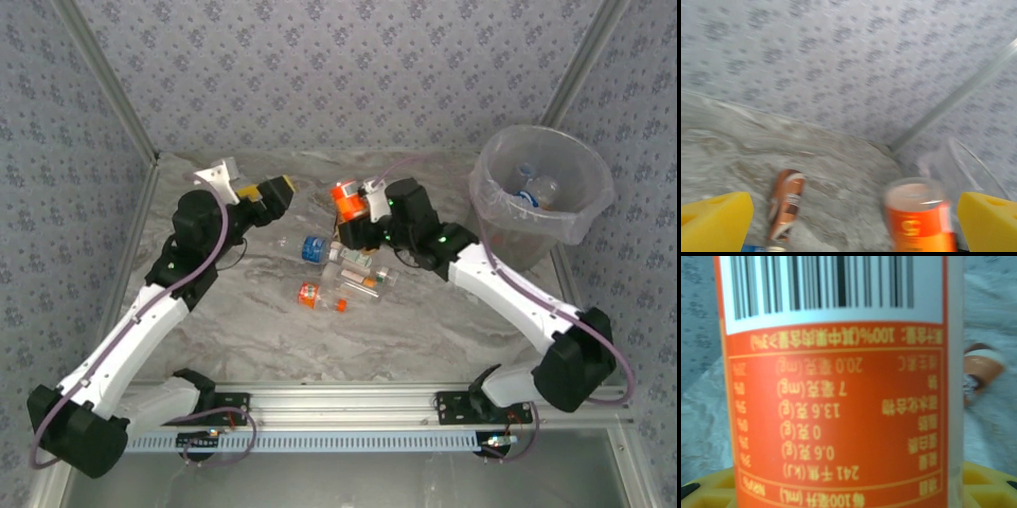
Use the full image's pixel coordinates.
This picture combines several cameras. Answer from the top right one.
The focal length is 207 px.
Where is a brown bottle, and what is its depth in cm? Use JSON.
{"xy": [786, 202], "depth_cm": 38.9}
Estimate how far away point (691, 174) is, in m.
0.36
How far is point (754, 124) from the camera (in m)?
0.53
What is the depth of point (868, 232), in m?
0.54
